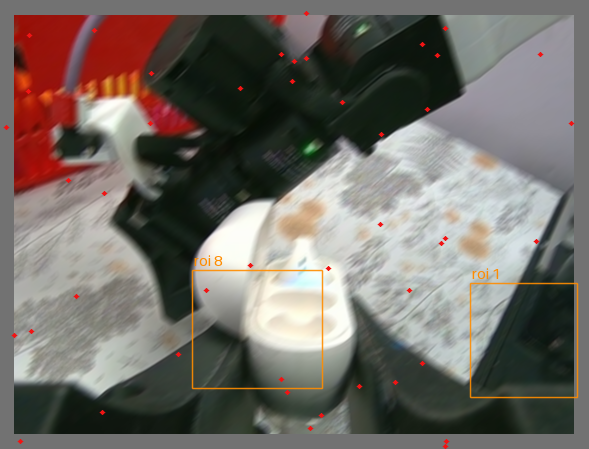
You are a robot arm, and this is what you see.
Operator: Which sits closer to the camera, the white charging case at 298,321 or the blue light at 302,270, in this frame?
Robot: The white charging case.
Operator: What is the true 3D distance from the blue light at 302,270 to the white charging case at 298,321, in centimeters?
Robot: About 2.5 centimetres.
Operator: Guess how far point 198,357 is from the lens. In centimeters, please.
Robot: About 9.1 centimetres.
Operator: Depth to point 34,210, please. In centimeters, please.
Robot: About 47.5 centimetres.
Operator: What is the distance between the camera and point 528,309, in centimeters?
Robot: About 50.1 centimetres.
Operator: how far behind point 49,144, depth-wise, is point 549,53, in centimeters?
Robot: About 19.4 centimetres.
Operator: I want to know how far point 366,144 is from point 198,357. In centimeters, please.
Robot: About 20.4 centimetres.
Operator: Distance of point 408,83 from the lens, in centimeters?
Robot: About 24.8 centimetres.
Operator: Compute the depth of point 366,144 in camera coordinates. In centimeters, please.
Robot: About 27.2 centimetres.
